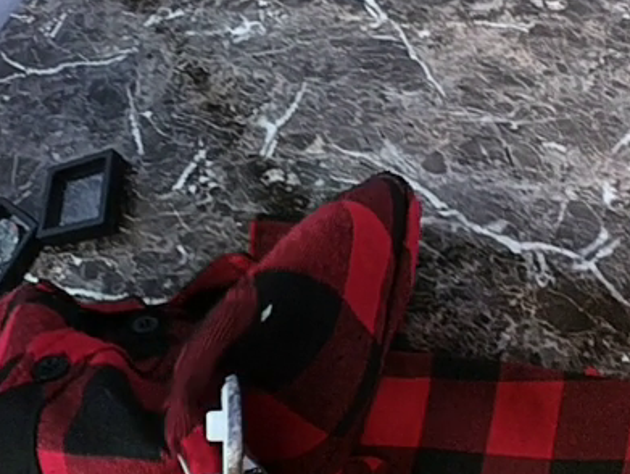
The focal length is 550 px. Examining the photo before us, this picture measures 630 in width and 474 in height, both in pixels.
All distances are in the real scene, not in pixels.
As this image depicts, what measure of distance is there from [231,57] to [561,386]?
0.354 metres

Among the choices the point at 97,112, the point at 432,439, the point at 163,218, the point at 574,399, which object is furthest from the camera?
the point at 97,112

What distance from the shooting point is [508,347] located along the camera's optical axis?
29.2 centimetres

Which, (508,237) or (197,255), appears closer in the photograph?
(508,237)

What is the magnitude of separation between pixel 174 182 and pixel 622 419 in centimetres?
33.6

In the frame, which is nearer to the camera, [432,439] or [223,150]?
[432,439]

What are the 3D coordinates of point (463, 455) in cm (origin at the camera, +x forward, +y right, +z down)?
(26.6, 7.9, 11.2)

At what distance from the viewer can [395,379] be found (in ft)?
0.956

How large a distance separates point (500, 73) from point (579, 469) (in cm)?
26.1

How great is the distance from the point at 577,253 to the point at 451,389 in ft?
0.356

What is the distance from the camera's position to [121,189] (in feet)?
1.364

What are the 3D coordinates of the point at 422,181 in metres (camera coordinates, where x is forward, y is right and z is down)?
(0.348, 0.069, -0.035)

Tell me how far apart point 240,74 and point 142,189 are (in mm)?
123

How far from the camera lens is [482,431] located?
0.268m

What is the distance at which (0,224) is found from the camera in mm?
423

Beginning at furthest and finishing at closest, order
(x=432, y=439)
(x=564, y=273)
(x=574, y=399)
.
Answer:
(x=564, y=273) > (x=432, y=439) > (x=574, y=399)

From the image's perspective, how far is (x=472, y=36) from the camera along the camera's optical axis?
1.263ft

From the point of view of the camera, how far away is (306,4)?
448mm

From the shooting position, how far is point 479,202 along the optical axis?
1.088 feet

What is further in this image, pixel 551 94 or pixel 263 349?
pixel 551 94

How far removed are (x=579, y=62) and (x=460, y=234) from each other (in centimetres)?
15.9

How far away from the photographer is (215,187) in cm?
39.2

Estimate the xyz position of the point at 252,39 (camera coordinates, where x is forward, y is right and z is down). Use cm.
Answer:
(44.9, -5.1, -16.9)
